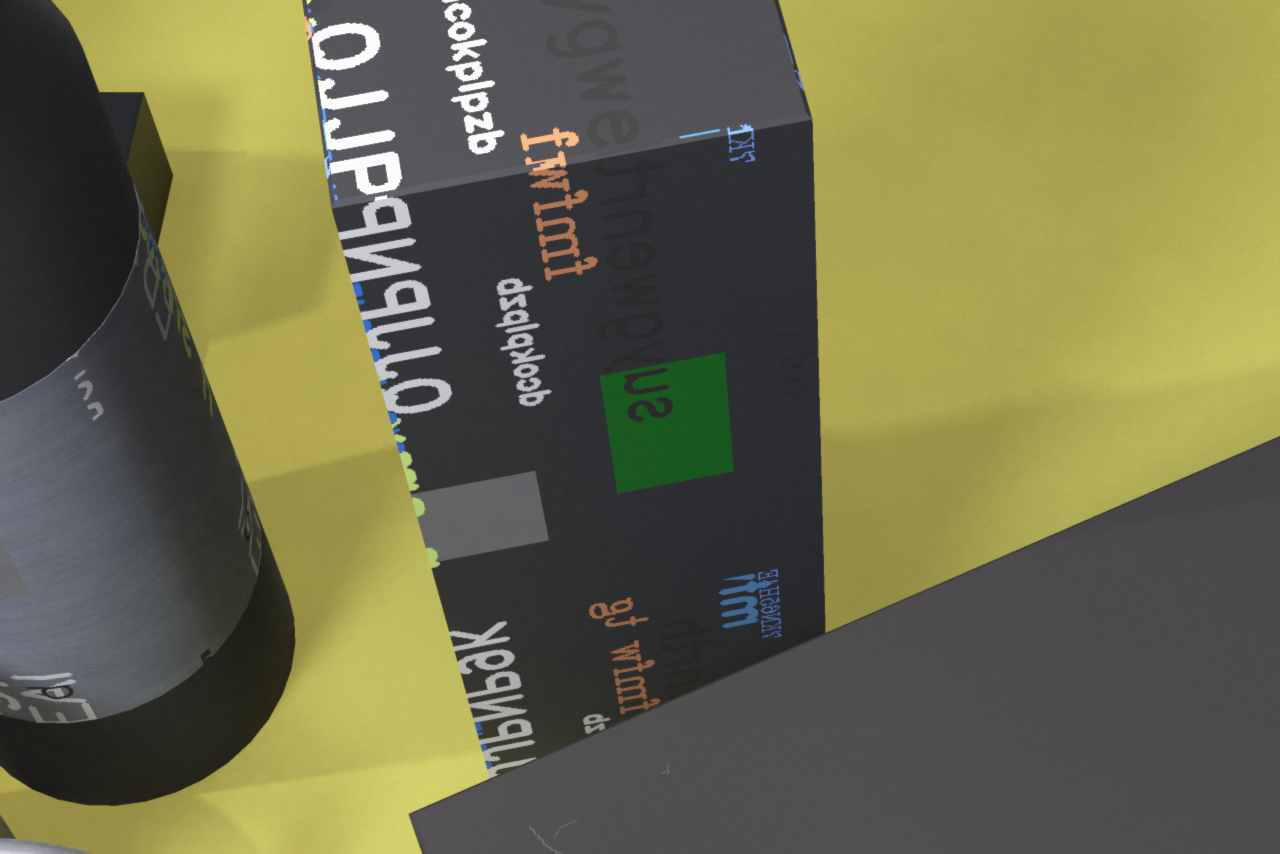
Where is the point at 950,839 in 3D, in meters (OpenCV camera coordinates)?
(0.056, 0.074, 0.459)

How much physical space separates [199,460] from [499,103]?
0.445 ft

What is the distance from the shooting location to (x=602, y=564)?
48.1cm

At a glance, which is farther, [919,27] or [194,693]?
[919,27]

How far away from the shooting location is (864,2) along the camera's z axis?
2.210 ft

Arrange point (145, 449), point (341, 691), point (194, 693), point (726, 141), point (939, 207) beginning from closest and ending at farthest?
point (726, 141)
point (145, 449)
point (194, 693)
point (341, 691)
point (939, 207)

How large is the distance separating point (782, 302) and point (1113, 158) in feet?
0.79

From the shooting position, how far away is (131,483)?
1.557 feet

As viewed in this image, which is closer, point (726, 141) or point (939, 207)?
point (726, 141)

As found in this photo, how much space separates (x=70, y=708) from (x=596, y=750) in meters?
0.12

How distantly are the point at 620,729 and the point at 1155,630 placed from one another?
10.2 centimetres

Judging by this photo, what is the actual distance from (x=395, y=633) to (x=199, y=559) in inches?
3.10

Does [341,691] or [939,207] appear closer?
[341,691]

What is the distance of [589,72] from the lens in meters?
0.39

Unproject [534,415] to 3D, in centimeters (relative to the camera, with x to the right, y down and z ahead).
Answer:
(-1.8, -0.2, 43.7)

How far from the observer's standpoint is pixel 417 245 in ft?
1.29

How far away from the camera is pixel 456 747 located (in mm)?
560

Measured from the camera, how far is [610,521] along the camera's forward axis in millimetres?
469

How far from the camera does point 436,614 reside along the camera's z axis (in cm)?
58.0

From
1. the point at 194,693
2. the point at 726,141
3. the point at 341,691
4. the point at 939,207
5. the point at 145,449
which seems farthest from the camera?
the point at 939,207

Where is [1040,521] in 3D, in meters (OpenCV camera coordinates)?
(0.091, 0.022, 0.582)

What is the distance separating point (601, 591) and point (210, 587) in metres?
0.09

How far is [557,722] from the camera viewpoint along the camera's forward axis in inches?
20.86
